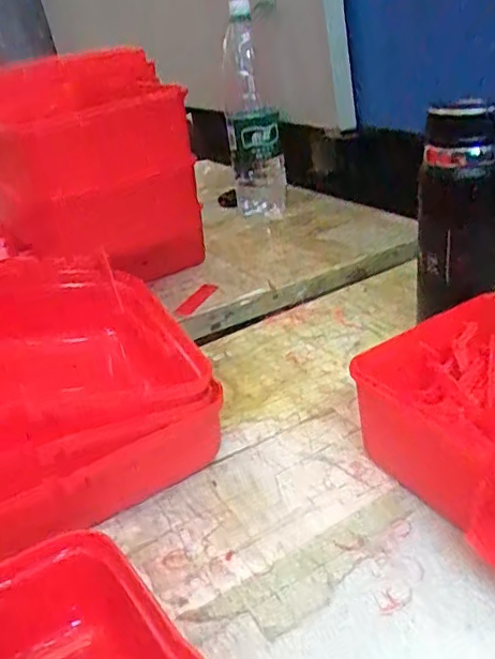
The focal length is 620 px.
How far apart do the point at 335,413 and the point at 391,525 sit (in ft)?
0.488

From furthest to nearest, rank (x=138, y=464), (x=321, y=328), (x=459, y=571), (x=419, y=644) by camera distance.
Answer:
(x=321, y=328) > (x=138, y=464) > (x=459, y=571) > (x=419, y=644)

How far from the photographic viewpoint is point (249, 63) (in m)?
0.992

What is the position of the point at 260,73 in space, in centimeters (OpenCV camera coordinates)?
(2.1, -40.4, 98.3)

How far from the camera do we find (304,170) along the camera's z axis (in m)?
1.159

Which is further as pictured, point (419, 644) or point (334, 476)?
point (334, 476)

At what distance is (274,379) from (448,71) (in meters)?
0.773

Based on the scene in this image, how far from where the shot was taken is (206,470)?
518 mm

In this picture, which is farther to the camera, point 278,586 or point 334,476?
point 334,476

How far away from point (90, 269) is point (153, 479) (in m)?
0.224

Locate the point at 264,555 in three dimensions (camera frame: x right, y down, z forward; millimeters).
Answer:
(12, 161, 431)

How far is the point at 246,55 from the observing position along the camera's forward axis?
3.203 feet

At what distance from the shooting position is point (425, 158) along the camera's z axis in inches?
23.14

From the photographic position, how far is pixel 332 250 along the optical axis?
2.840 ft

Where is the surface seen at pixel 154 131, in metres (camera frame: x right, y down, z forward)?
(-0.092, -0.198, 0.619)

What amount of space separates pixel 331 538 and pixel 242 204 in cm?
76.6

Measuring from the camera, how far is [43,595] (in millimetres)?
368

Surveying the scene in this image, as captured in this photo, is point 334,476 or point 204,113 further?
point 204,113

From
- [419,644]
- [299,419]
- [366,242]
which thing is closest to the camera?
[419,644]

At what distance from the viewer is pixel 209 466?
52.4 cm

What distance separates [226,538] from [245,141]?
70.4cm

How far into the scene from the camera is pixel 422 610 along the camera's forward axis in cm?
37.9

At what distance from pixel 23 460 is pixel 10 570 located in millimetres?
71
